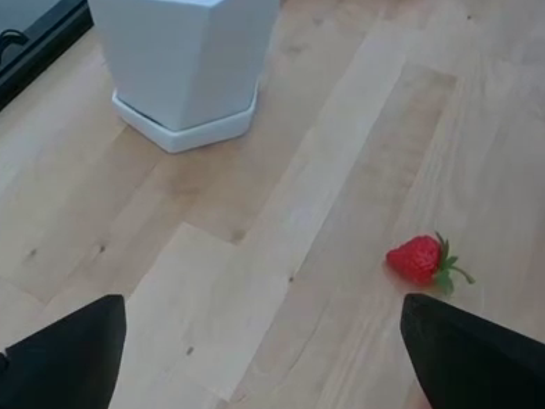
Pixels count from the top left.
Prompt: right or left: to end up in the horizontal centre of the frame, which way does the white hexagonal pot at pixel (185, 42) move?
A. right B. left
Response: A. right

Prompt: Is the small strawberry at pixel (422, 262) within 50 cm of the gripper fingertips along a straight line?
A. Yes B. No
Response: A. Yes

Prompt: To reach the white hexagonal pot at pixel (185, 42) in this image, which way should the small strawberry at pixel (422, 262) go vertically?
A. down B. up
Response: B. up

